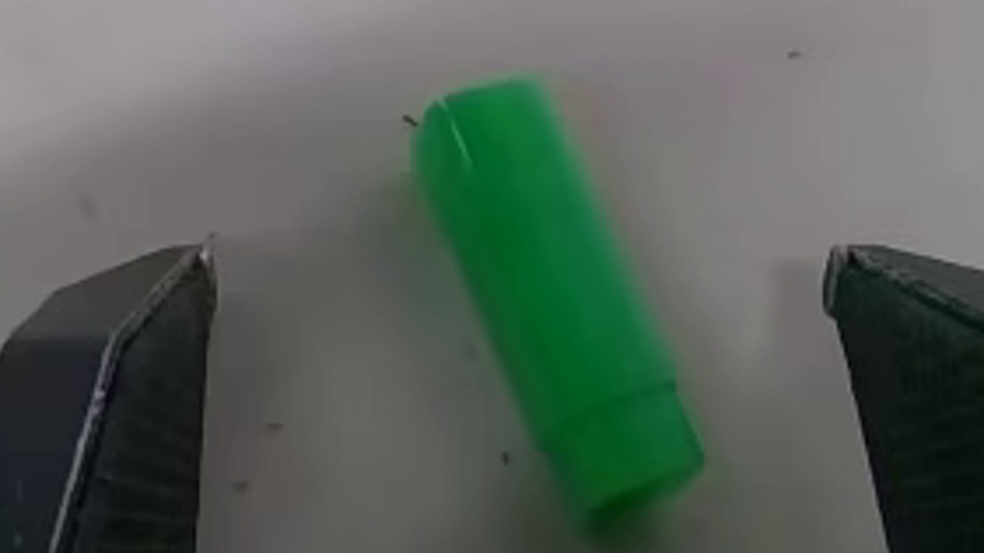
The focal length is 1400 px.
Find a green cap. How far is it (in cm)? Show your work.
Location: (586, 358)
Edge pixels: (464, 92), (649, 503)
Size in pixels = √((649 − 464)² + (503 − 92)²) = 451 px
Real size ≈ 3.6 cm
Depth = focal length × real size / size in pixels = 1400 × 3.6 / 451 = 11.2 cm
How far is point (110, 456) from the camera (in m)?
0.071
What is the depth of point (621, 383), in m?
0.102
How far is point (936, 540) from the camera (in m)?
0.087
